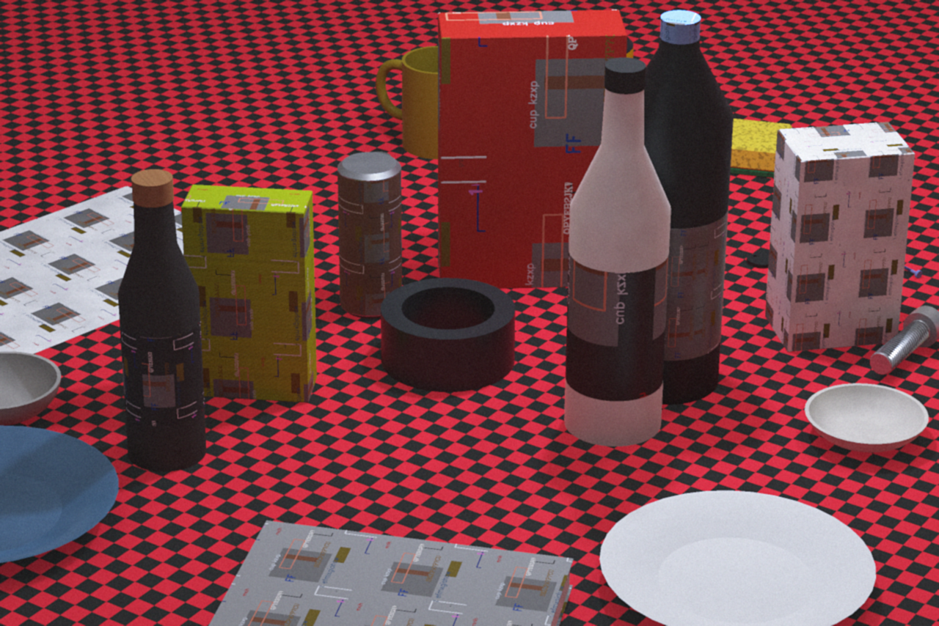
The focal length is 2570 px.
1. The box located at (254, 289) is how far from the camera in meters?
around 2.00 meters
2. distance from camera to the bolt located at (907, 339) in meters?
around 2.10 meters
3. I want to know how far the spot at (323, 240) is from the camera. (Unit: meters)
around 2.31 meters
